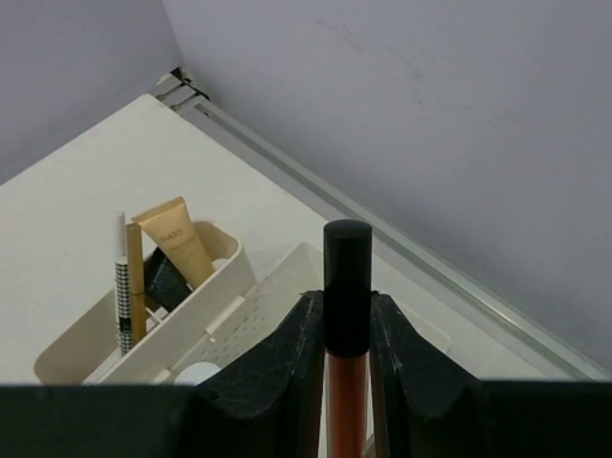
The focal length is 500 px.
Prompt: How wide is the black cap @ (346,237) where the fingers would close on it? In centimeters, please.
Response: About 1.3 centimeters

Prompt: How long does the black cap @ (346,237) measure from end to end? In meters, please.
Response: About 0.040 meters

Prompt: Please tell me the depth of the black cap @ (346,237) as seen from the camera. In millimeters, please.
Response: About 131 millimeters

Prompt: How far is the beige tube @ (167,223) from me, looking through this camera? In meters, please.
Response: About 0.275 meters

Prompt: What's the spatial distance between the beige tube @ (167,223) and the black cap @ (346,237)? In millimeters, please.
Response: About 176 millimeters

